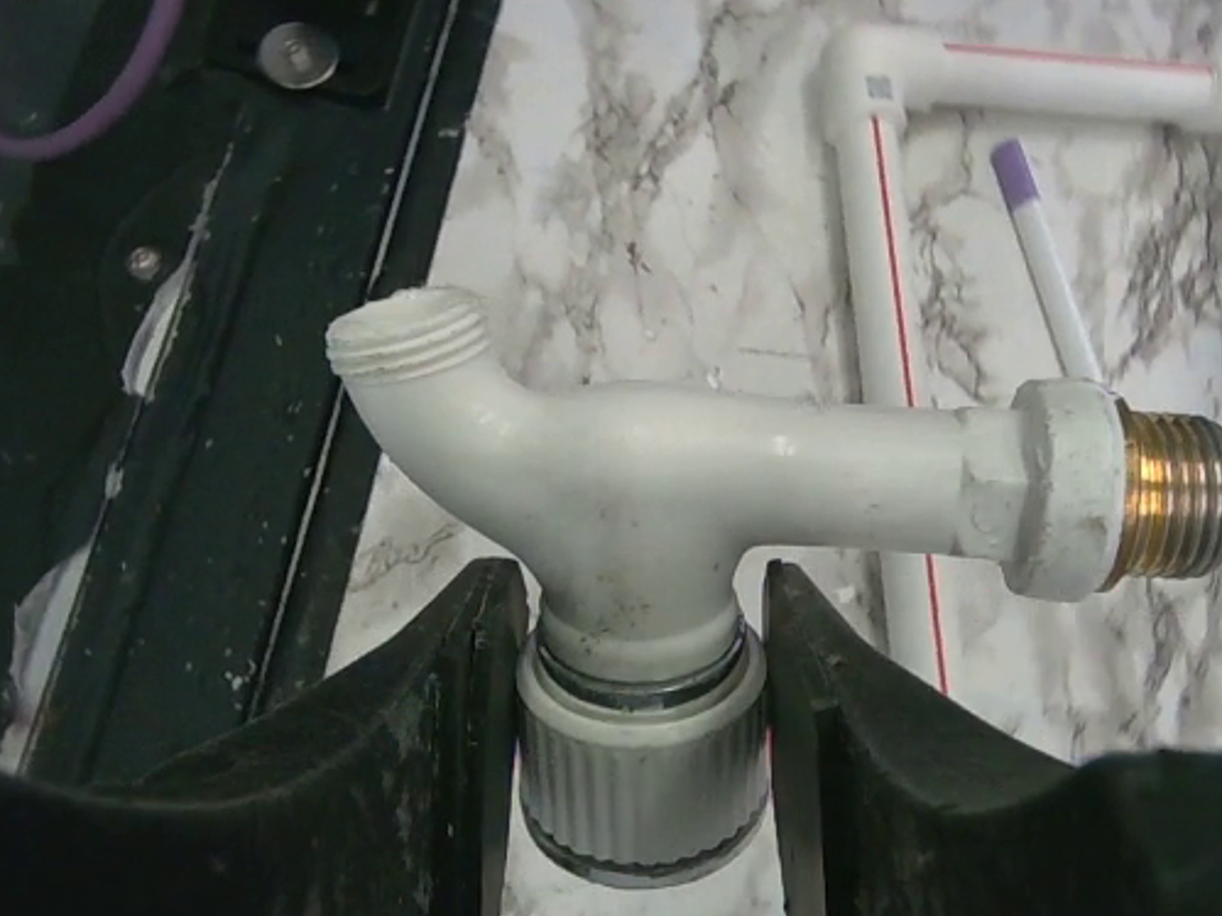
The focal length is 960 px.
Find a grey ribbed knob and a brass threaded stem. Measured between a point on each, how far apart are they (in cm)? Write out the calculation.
Grey ribbed knob: at (637, 787), depth ≈ 12.3 cm
Brass threaded stem: at (1176, 498), depth ≈ 10.6 cm
Gap in the image plane ≈ 7.1 cm
Depth gap = 12.3 - 10.6 = 1.7 cm
Straight-line distance = √(gap in the image plane² + depth gap²) = √(7.1² + 1.7²) = 7.3 cm
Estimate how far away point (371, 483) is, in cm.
34.1
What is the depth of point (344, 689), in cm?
9.5
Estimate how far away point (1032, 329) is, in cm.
40.0
